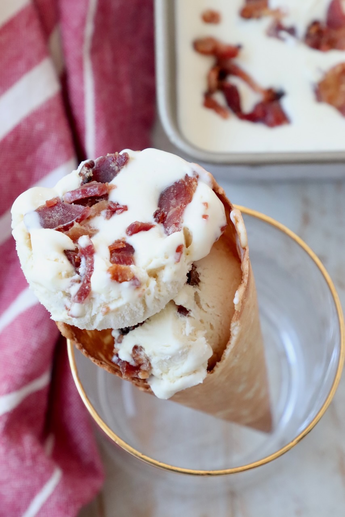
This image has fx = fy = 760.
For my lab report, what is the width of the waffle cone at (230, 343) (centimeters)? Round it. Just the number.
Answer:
7
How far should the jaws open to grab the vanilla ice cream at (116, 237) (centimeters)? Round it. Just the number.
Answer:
6
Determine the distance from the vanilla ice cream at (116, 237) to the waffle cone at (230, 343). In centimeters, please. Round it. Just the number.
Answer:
5
